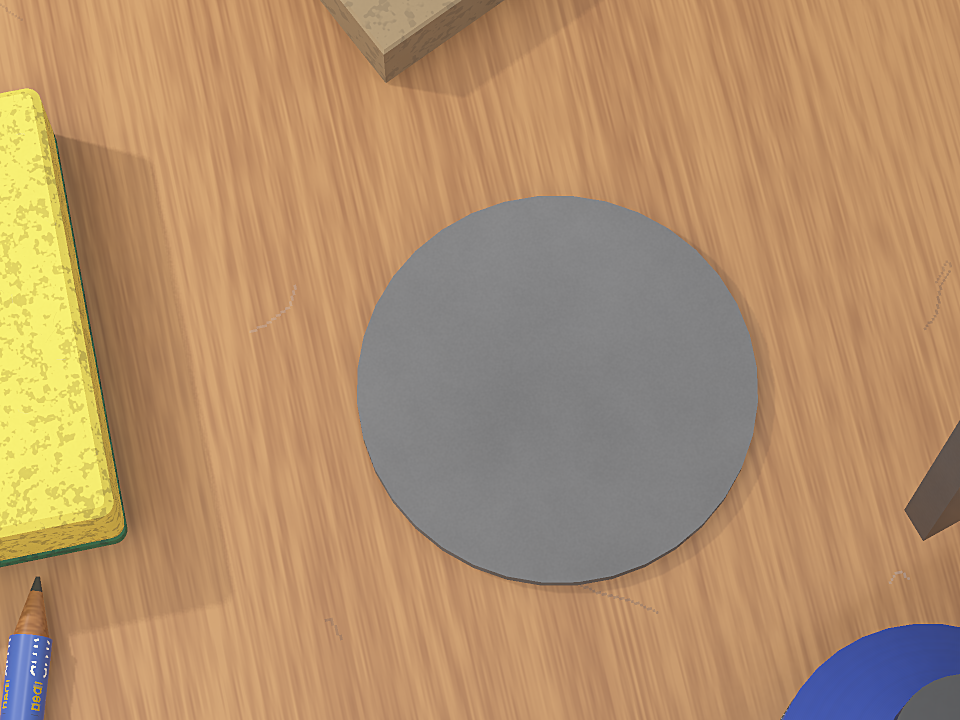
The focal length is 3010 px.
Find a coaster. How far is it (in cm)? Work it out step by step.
Pixel: (557, 390)
Edges: (357, 391), (757, 391)
Span in the image = 757 − 357 = 400 px
Actual span ≈ 10.1 cm
Depth = focal length × actual span ÷ span in the image = 3010 × 10.1 ÷ 400 = 76.0 cm
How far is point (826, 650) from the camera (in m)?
0.745
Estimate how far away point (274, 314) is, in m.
0.769
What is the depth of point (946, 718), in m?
0.588
